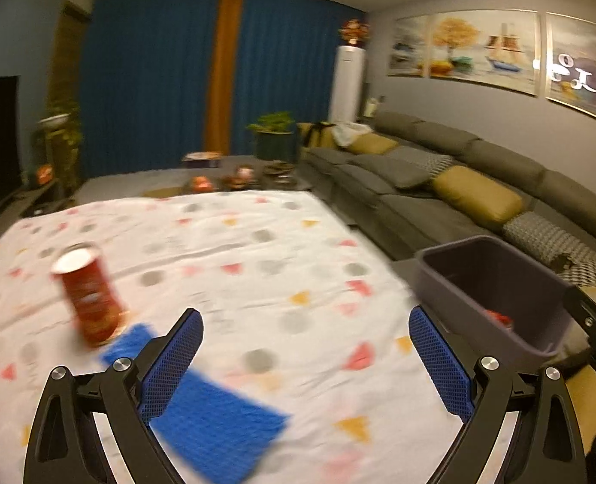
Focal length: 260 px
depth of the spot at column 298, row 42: 257.6 cm.
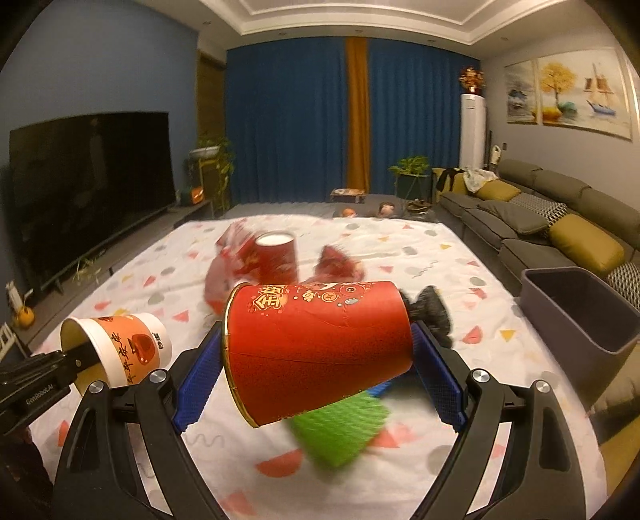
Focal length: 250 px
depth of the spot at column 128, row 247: 119.2 cm.
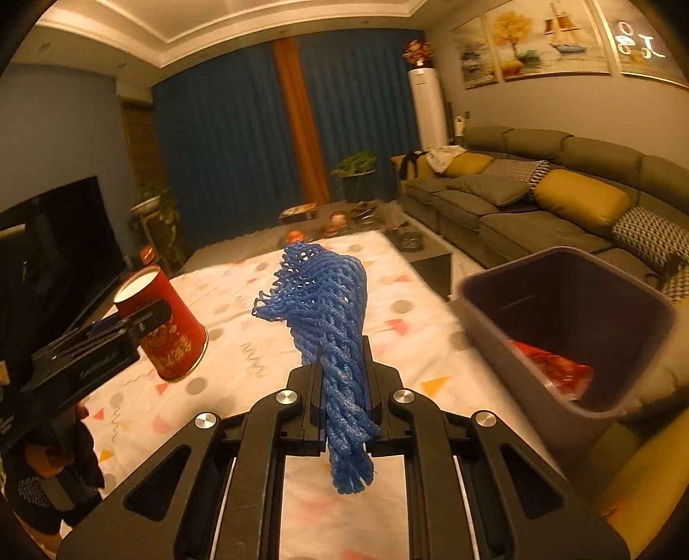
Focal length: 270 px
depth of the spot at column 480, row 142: 209.7 cm.
